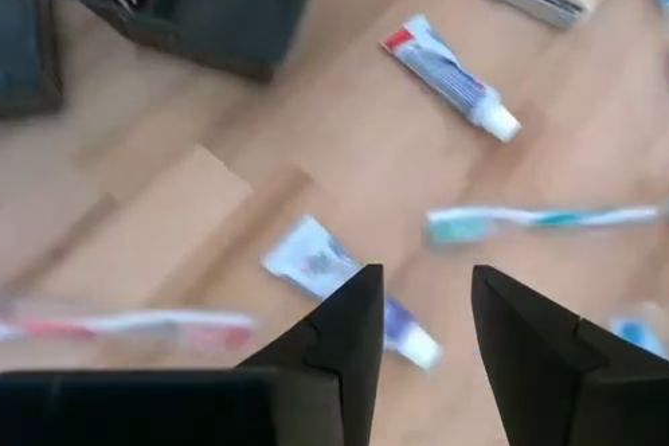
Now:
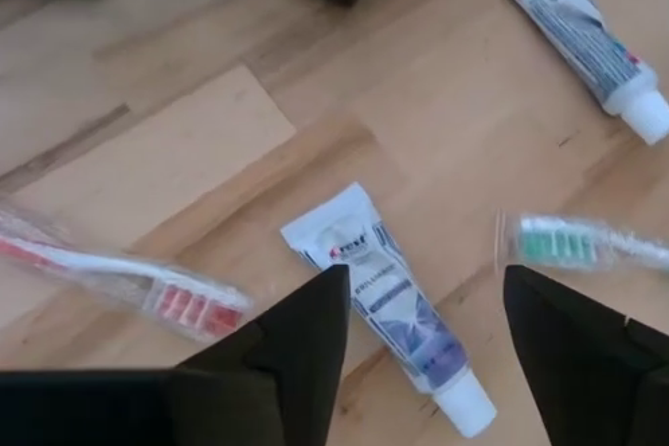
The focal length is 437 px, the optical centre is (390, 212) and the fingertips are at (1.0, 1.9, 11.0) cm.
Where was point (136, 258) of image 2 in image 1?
[155, 309]
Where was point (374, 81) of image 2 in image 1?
[301, 135]
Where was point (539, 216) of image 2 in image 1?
[441, 210]
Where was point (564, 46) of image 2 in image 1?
[433, 82]
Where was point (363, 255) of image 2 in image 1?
[326, 266]
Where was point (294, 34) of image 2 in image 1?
[231, 111]
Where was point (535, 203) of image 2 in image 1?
[436, 199]
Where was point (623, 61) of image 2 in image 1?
[474, 88]
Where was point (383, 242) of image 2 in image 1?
[337, 253]
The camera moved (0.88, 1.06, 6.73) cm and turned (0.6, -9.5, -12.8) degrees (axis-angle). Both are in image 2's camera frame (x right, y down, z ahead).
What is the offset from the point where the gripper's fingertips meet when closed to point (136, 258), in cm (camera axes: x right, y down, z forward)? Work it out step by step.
Match in image 1: (155, 309)
Lens distortion: small
With the camera's turn undone = (155, 309) rotated by (-0.6, 9.5, 12.8) degrees = (226, 264)
Disparity in x = 226 - 136 = 90 px
Pixels from centre = 226 - 390 = -164 px
Depth = (focal length × move right - pixels from centre × move ahead) / disparity = (437 × 0.88 - (-164) × 6.73) / 90 = (384.56 - (-1103.72)) / 90 = 1488.28 / 90 = 16.5 cm
Right of the camera = (x - centre x) × depth / focal length = (136 - 390) × 16.5 / 437 = -9.6 cm
Down from the camera = (y - centre y) × depth / focal length = (258 - 212) × 16.5 / 437 = 1.7 cm
Offset = (right, down, depth) - fingertips = (-9.6, 1.7, 16.5) - (1.0, 1.9, 11.0) = (-10.6, -0.2, 5.5) cm
Would the fingertips close on that exact spot? no
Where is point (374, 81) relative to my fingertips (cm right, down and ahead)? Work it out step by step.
Match in image 1: (301, 135)
Lens distortion: small
With the camera's turn undone = (301, 135) rotated by (-0.6, 9.5, 12.8) degrees = (392, 131)
Disparity in y = 131 - 81 = 50 px
Pixels from centre = 131 - 212 = -81 px
Depth = (focal length × move down - pixels from centre × move ahead) / disparity = (437 × 1.06 - (-81) × 6.73) / 50 = (463.22 - (-545.13)) / 50 = 1008.35 / 50 = 20.2 cm
Right of the camera = (x - centre x) × depth / focal length = (374 - 390) × 20.2 / 437 = -0.7 cm
Down from the camera = (y - centre y) × depth / focal length = (81 - 212) × 20.2 / 437 = -6.1 cm
Offset = (right, down, depth) - fingertips = (-0.7, -6.1, 20.2) - (1.0, 1.9, 11.0) = (-1.7, -8.0, 9.2) cm
Would the fingertips close on that exact spot? no
